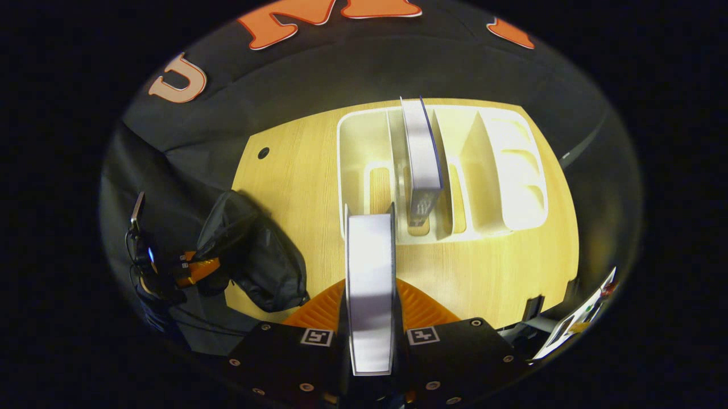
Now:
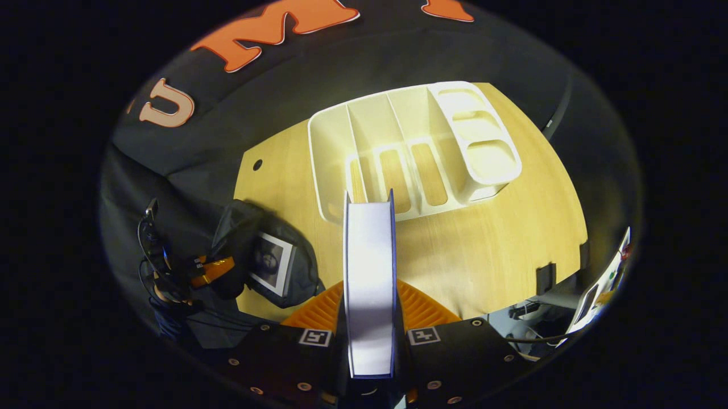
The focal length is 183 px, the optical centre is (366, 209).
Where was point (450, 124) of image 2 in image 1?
[495, 155]
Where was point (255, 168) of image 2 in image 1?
[260, 156]
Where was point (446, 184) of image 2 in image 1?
[467, 213]
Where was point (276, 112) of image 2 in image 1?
[294, 99]
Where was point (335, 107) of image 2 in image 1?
[374, 111]
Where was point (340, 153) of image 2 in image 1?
[362, 159]
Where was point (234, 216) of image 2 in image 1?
[227, 209]
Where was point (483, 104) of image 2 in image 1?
[528, 142]
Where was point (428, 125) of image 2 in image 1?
[461, 147]
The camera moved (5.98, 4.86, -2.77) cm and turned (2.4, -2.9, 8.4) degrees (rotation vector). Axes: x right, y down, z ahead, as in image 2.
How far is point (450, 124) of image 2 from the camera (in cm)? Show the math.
Same point in image 1: (495, 155)
Lens distortion: too large to triangulate
Depth by eye ≈ 23.9 cm
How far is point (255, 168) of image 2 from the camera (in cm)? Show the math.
Same point in image 1: (260, 156)
Lens distortion: too large to triangulate
Depth by eye ≈ 63.0 cm
